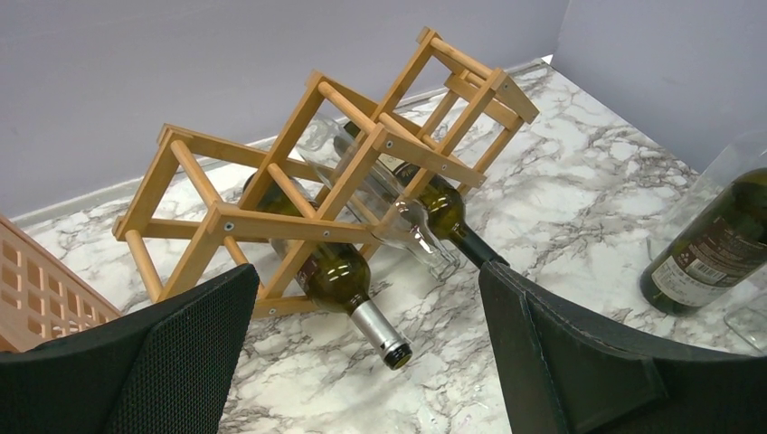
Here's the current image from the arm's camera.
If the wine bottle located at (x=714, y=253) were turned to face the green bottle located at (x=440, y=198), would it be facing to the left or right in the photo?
left

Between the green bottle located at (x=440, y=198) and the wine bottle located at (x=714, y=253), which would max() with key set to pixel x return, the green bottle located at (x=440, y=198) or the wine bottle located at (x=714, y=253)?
the wine bottle

